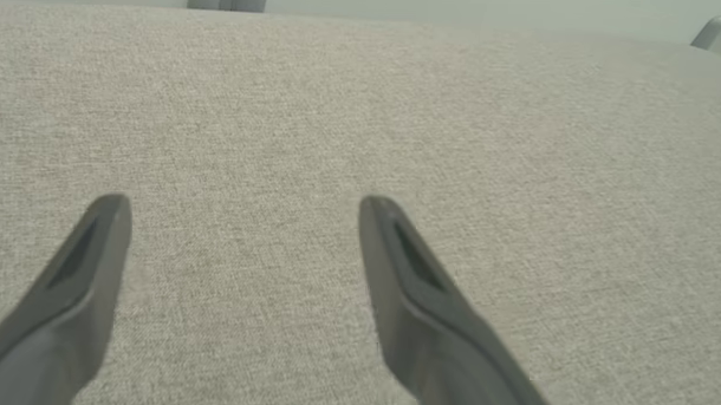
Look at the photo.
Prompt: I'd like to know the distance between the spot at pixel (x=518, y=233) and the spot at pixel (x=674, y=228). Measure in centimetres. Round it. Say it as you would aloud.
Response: nine centimetres

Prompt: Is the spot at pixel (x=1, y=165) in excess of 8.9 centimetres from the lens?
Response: yes

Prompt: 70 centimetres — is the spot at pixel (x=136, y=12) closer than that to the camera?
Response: yes

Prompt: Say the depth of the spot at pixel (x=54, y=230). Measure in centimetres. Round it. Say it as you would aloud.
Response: eighteen centimetres

